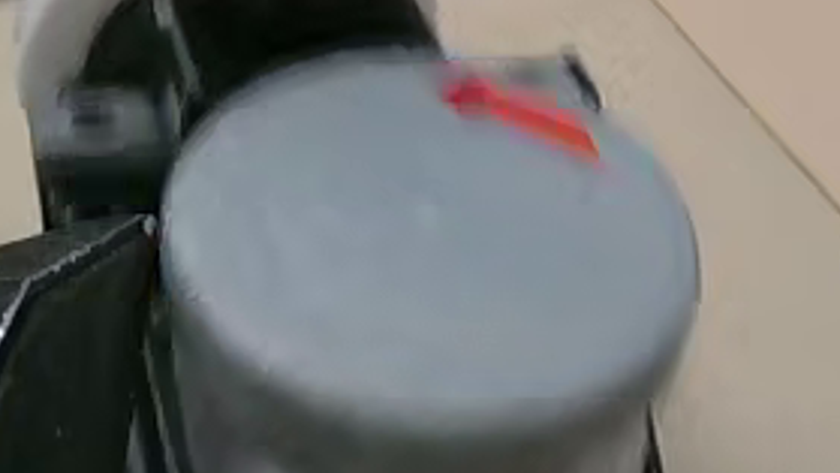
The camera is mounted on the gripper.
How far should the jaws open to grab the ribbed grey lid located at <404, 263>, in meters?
Something like 0.043m.

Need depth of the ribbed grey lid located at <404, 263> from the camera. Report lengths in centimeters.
Approximately 9.3cm.

